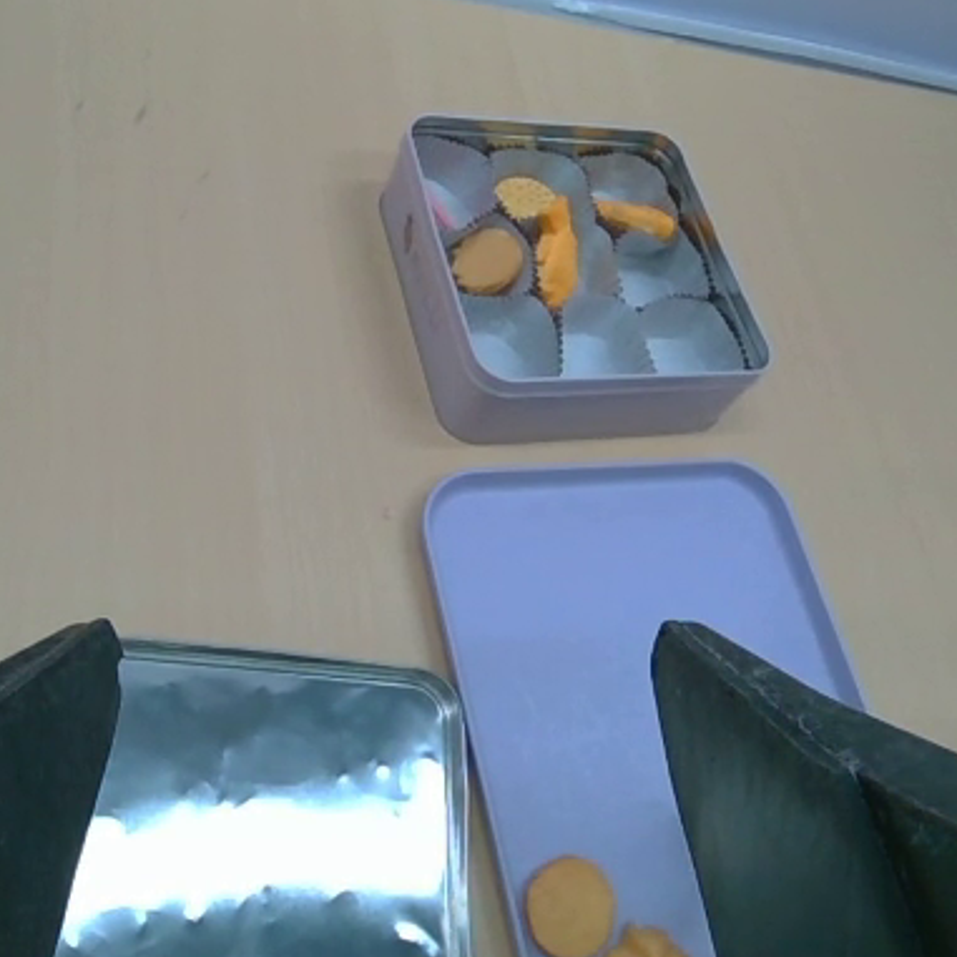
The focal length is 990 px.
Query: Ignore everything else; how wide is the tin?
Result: 19.4 cm
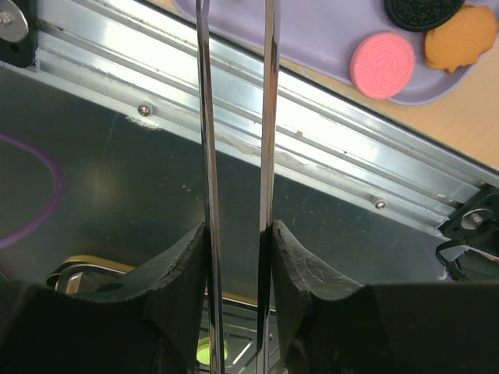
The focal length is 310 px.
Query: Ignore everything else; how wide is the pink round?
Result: 4.5 cm
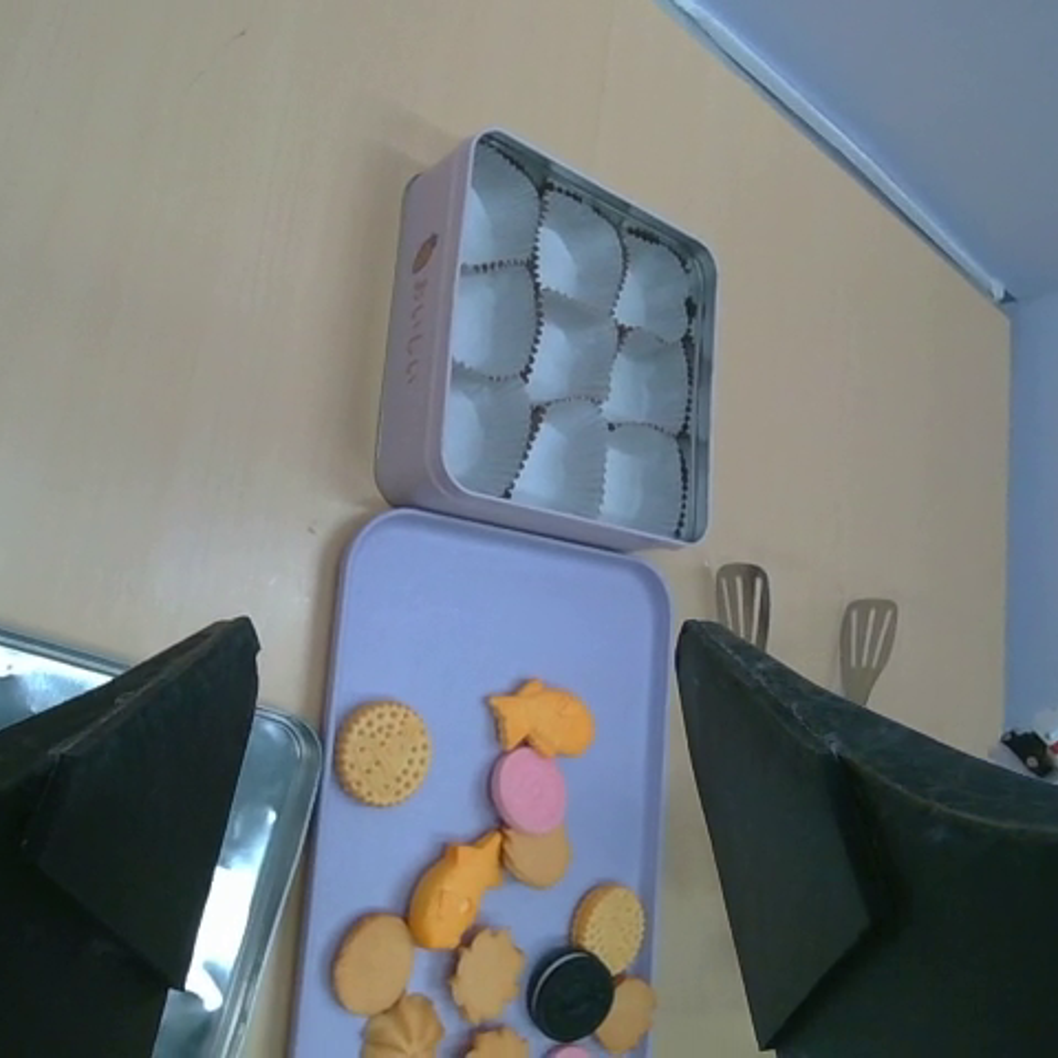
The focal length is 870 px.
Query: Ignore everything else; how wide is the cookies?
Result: 3.2 cm
